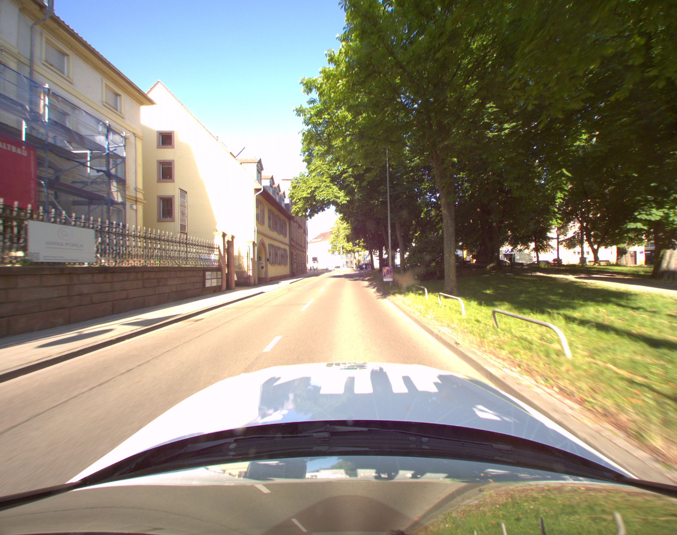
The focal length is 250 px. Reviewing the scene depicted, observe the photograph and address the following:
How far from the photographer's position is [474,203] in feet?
63.6

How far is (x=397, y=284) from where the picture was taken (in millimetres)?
15439

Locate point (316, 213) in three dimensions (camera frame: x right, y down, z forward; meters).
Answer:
(-2.08, -4.10, 19.87)

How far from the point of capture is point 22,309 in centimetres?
570

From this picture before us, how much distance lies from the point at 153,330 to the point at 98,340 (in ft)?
4.17

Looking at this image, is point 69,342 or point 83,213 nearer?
point 69,342

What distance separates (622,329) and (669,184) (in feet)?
33.7

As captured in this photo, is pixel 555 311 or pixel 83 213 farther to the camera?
pixel 83 213

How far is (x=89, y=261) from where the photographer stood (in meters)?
7.30

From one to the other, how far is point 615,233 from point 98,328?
32.7 m

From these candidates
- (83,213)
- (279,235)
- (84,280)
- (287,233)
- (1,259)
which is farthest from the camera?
(287,233)

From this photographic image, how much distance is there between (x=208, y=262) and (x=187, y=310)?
564 cm

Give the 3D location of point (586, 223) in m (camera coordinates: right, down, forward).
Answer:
(24.81, -4.25, 25.82)

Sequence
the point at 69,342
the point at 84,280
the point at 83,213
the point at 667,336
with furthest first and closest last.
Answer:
the point at 83,213, the point at 84,280, the point at 69,342, the point at 667,336

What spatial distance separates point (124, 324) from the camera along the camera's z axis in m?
6.59

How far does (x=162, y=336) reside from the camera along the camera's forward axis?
586 cm

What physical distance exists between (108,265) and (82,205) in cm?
344

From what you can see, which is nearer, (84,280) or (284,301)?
(84,280)

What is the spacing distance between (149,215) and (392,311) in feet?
70.7

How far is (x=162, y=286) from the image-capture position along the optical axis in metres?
10.1

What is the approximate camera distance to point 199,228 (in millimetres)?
20266

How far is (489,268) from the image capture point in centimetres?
2100

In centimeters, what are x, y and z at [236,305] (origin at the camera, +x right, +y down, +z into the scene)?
(-437, 159, 1041)
